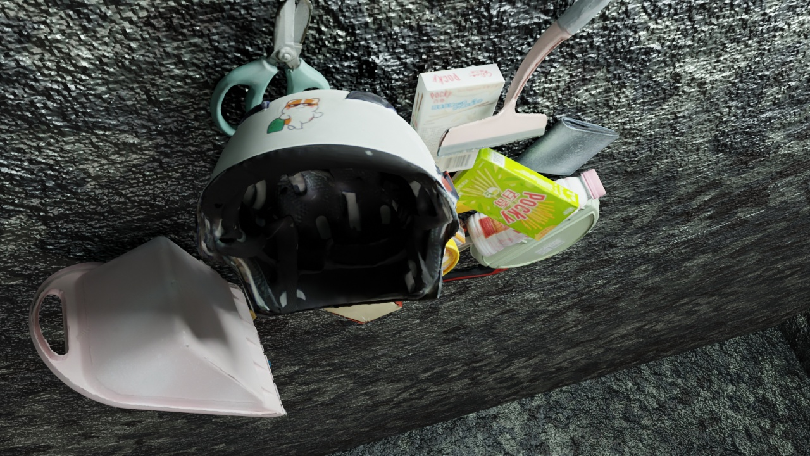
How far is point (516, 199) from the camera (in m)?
0.75
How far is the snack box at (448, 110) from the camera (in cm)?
64.6
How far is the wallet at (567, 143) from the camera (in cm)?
77.4
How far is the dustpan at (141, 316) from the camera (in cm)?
70.8
